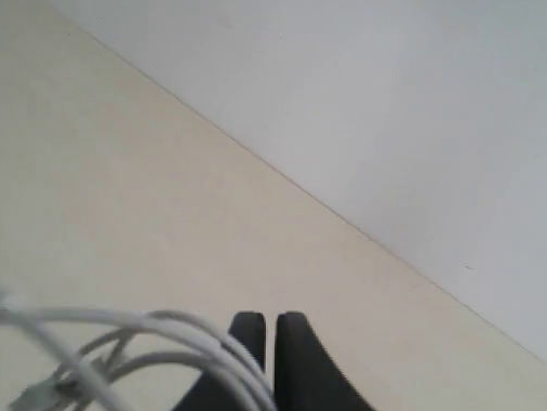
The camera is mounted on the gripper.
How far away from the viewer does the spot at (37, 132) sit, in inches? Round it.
About 21 inches from the camera.
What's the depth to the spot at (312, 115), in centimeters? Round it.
About 53 centimeters.
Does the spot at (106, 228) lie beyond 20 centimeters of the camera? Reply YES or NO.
YES.
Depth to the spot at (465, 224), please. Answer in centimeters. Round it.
Looks like 48 centimeters.
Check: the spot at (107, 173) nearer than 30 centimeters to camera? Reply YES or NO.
NO.
